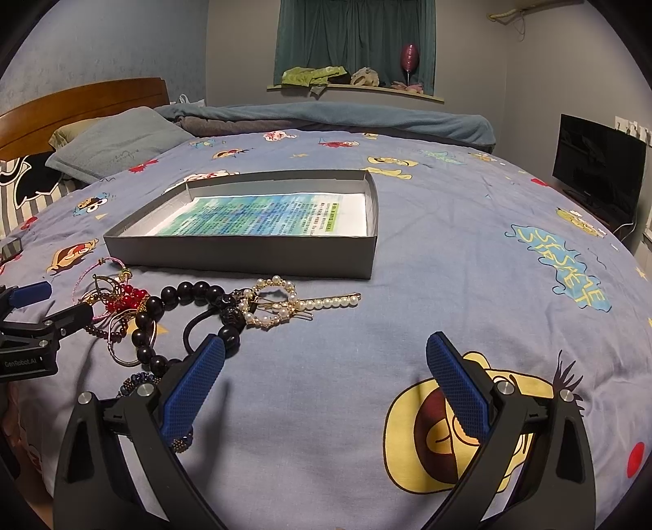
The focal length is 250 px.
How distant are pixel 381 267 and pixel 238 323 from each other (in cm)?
11.7

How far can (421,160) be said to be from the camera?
0.574m

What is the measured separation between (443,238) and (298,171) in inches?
8.30

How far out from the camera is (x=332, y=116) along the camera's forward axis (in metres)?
1.041

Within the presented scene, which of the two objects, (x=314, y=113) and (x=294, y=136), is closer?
(x=294, y=136)

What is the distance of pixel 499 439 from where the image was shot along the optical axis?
0.134ft

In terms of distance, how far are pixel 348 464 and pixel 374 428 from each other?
0.075 feet

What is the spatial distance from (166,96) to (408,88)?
7.021ft

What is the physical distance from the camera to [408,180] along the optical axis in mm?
409

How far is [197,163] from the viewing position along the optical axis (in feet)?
2.005

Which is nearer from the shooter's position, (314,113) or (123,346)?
(123,346)

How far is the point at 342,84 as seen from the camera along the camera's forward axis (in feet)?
6.028

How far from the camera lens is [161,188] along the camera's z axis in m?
0.432

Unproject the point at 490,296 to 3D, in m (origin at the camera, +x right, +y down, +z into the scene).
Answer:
(0.130, 0.022, 0.164)

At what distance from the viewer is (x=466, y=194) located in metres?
0.366

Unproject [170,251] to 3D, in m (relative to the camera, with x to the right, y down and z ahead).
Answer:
(-0.135, -0.014, 0.192)

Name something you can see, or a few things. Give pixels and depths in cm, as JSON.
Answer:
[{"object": "pearl hair clip", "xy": [326, 303], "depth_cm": 16.2}]

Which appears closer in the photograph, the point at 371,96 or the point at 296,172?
the point at 296,172
